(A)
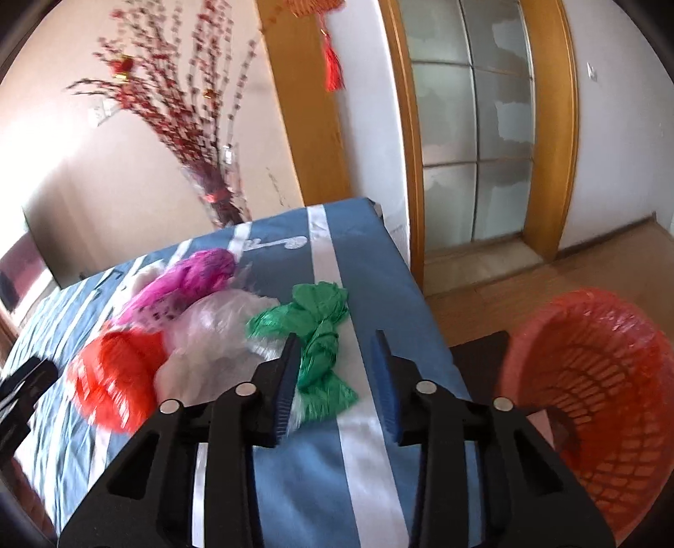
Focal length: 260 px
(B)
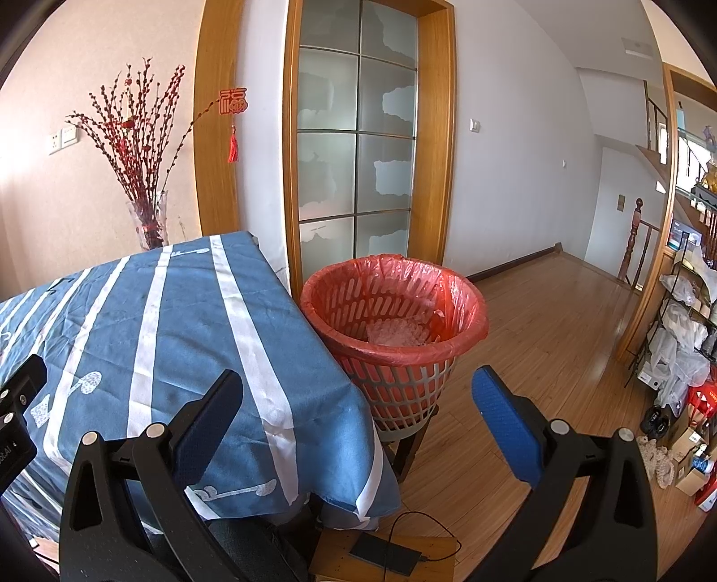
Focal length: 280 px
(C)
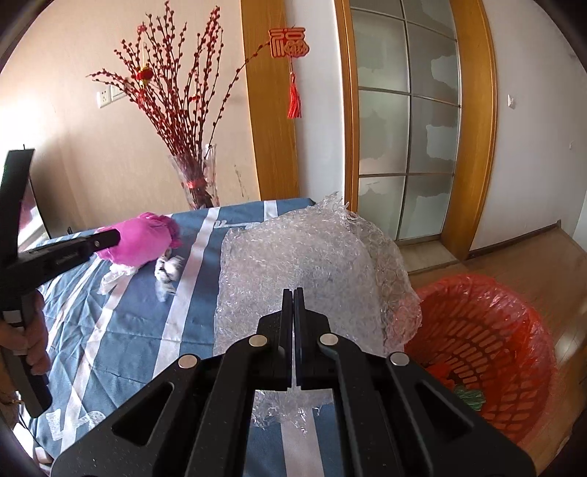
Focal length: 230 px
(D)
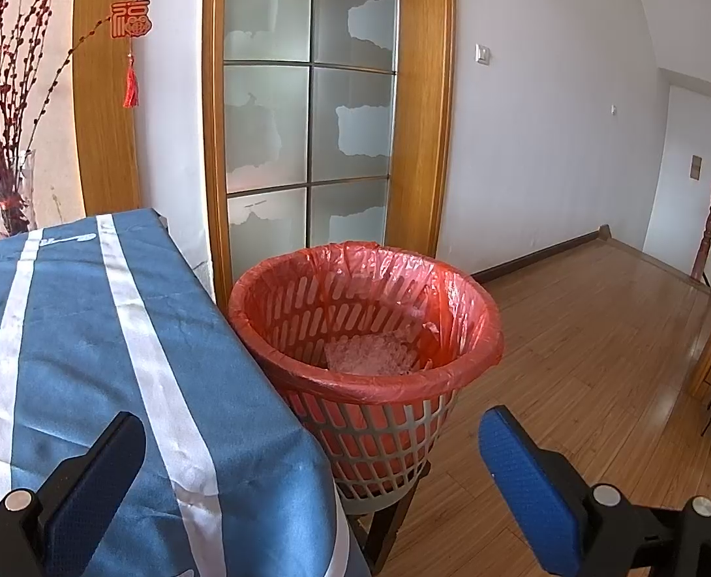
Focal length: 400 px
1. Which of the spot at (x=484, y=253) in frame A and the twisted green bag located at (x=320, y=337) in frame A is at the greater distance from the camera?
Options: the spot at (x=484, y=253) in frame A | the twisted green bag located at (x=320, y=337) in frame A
the spot at (x=484, y=253) in frame A
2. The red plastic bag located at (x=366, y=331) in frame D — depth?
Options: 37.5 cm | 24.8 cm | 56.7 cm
56.7 cm
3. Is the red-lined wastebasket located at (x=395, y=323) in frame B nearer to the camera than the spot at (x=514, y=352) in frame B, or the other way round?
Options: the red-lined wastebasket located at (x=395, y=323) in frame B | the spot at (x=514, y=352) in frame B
the red-lined wastebasket located at (x=395, y=323) in frame B
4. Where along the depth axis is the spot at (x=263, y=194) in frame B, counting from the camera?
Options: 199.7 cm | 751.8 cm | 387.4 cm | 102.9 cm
102.9 cm
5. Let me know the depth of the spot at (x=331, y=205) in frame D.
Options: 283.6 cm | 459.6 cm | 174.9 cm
174.9 cm
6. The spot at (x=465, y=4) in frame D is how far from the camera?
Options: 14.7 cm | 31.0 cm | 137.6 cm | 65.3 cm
137.6 cm
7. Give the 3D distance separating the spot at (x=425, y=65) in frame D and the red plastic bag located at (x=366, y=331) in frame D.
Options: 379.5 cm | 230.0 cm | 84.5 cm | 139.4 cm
139.4 cm
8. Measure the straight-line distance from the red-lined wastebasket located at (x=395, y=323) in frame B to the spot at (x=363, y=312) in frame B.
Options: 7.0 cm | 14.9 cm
7.0 cm
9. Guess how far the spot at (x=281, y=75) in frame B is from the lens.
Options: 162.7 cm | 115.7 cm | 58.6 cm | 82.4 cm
82.4 cm
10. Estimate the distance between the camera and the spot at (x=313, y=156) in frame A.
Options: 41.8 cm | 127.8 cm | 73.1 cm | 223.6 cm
73.1 cm
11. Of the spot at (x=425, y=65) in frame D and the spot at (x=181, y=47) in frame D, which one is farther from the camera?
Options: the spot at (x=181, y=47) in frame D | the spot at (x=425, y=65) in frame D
the spot at (x=425, y=65) in frame D
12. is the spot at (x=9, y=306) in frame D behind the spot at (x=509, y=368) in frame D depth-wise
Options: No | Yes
No
